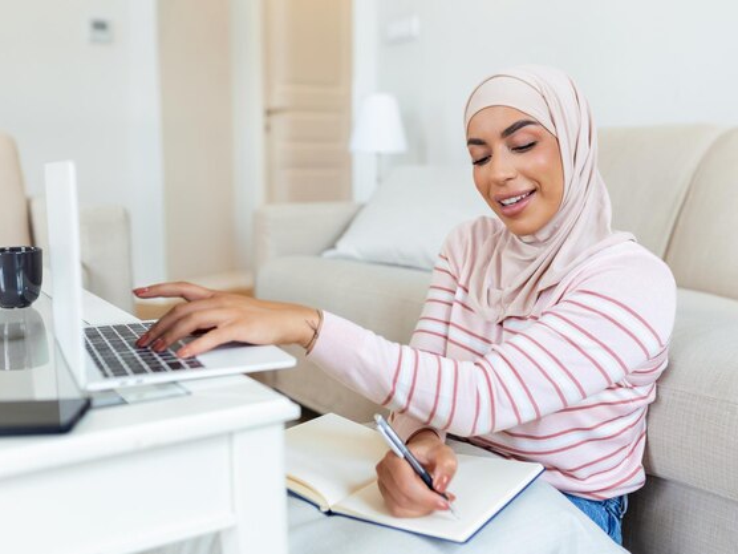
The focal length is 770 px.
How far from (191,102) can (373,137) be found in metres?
1.70

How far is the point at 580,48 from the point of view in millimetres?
2495

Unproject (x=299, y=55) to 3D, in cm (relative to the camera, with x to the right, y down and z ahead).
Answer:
(-40, -128, 448)

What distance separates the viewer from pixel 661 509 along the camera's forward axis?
107cm

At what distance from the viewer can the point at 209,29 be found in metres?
4.35

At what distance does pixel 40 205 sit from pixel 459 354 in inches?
66.0

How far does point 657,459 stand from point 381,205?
1.50 metres

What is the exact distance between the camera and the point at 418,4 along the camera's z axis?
314cm

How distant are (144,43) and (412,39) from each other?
4.36 ft

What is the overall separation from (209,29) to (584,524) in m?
4.06

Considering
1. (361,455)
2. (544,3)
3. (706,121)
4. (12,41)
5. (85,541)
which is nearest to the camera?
(85,541)

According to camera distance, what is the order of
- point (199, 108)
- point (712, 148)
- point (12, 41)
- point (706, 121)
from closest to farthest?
point (712, 148), point (706, 121), point (12, 41), point (199, 108)

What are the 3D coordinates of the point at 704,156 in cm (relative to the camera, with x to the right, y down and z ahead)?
(79, -28, 181)

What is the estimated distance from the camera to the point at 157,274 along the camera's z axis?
3.92m

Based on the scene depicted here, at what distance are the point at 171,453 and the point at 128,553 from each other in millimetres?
71

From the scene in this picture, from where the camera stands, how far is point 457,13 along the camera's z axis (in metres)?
2.96

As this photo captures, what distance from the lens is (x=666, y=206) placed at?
180cm

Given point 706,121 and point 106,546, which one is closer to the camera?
point 106,546

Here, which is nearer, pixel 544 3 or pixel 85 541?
pixel 85 541

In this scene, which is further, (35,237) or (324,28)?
(324,28)

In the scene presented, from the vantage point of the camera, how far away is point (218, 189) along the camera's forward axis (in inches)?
178

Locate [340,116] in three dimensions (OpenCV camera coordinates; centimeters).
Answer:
(-17, -97, 469)

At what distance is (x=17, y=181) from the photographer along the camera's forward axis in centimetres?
233
